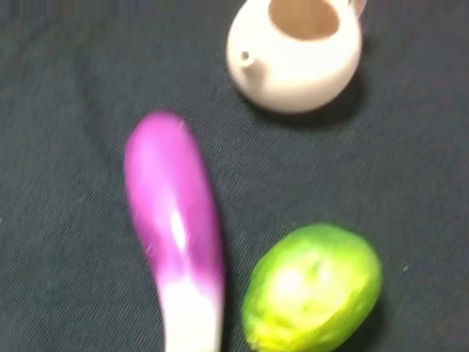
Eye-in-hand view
[request] Would a gripper nudging the green lime straight to the image's closest side edge push it right or left?
A. right
B. left
[reply] A
[request] Which border of the image, left or right, is farther from the green lime?
A. right
B. left
[reply] B
